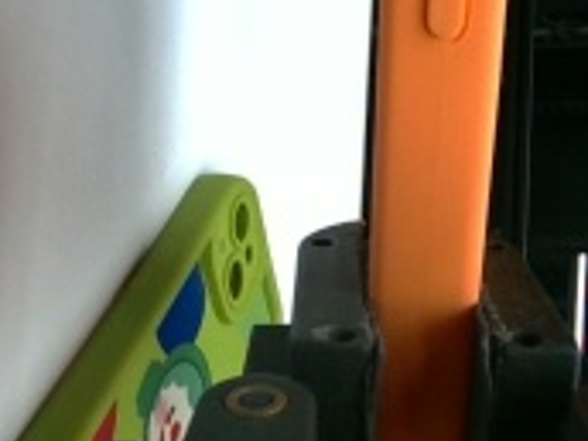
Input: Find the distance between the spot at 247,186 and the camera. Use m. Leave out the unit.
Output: 0.237
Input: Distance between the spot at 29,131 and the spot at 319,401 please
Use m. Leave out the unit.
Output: 0.104
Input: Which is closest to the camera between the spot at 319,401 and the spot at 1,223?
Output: spot at 319,401
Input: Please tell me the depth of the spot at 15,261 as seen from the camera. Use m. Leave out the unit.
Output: 0.152
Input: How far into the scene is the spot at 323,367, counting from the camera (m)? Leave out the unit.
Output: 0.075
